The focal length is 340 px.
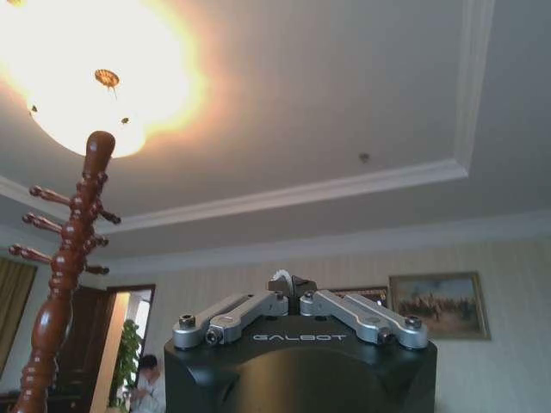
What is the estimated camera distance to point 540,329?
2.798 m

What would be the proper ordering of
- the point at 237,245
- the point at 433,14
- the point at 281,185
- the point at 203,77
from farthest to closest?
the point at 237,245 > the point at 281,185 > the point at 203,77 > the point at 433,14

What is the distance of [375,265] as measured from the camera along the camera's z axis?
3586mm

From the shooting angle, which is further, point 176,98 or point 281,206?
point 281,206

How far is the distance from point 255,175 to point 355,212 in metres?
1.061

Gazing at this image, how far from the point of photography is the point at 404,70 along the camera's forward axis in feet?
6.156

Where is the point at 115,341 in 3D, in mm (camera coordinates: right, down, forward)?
(-2372, 2026, 5099)

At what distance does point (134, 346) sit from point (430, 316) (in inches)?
175.03

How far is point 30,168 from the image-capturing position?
3.087 m

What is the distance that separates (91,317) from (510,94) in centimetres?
527.0

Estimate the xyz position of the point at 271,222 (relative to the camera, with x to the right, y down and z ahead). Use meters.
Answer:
(0.003, 0.146, 3.592)

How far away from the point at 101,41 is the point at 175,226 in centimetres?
230.0

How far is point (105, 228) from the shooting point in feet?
13.570

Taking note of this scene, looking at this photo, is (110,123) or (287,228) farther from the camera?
(287,228)

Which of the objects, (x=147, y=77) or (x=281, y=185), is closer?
(x=147, y=77)

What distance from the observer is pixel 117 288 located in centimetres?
500.5

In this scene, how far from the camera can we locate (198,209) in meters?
3.616

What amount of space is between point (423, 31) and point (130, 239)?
3885 mm

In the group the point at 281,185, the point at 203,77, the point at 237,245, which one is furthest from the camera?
the point at 237,245

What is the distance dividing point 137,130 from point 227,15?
770 millimetres

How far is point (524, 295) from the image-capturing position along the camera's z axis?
2.934 m

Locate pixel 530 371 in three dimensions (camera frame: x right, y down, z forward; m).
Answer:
(2.112, 1.326, 2.715)

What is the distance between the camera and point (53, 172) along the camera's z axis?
3.132 metres
